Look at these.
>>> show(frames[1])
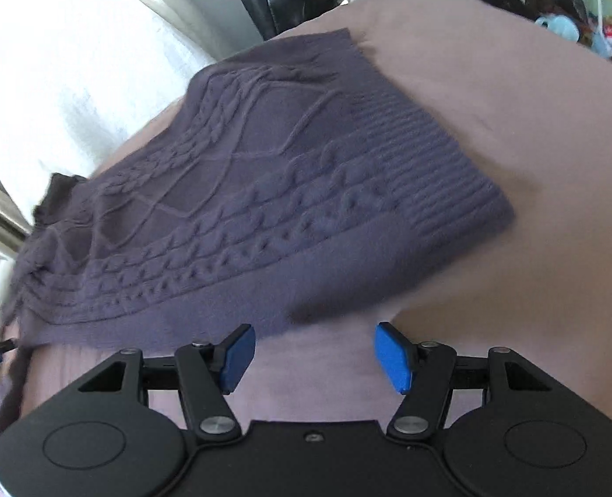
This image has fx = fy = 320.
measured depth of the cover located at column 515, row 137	19.1 cm.
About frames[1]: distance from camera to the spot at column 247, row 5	66.9 cm.
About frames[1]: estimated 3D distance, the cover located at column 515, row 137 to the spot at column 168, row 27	80.9 cm.
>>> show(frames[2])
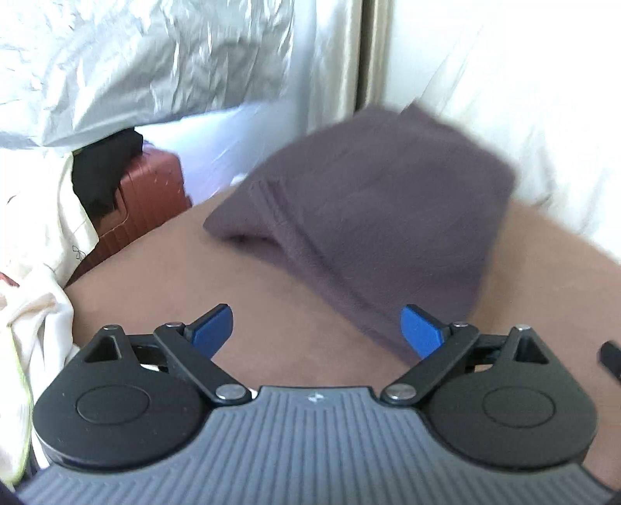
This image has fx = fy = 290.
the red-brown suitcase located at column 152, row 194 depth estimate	40.3 cm.
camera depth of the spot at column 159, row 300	27.7 cm.
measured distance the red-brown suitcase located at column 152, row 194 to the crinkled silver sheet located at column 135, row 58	31.8 cm.
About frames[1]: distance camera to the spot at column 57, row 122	66.2 cm.
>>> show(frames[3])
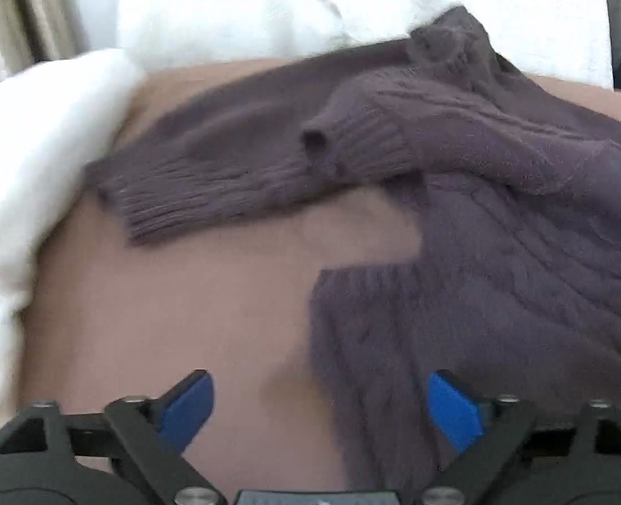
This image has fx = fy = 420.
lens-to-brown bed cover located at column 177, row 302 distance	22.4 cm.
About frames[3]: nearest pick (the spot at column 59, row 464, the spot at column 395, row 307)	The spot at column 59, row 464.
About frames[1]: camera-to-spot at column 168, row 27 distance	62.2 cm.
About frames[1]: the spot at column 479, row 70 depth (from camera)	24.4 cm.
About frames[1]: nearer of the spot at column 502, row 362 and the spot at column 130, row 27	The spot at column 502, row 362.
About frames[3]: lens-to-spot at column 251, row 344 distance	20.5 cm.
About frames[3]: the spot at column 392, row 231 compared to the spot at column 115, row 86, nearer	The spot at column 392, row 231.
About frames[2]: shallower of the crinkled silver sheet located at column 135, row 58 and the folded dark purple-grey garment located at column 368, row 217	The folded dark purple-grey garment.
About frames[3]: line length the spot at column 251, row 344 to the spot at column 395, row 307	7.4 cm.
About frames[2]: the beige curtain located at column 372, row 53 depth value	92.1 cm.
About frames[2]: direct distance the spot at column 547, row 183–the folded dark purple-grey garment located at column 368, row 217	65.0 cm.
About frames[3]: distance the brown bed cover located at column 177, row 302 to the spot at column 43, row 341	9.2 cm.
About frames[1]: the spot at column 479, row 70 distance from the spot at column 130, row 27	79.5 cm.
